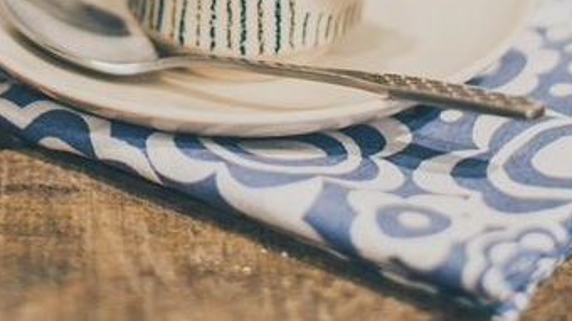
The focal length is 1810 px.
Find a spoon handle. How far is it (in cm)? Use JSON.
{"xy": [387, 86], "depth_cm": 42.3}
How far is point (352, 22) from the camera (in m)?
0.479
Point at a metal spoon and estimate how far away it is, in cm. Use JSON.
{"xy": [138, 56], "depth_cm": 46.2}
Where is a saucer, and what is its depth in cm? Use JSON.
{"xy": [238, 101], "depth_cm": 45.0}
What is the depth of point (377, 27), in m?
0.487
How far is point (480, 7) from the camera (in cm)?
48.5
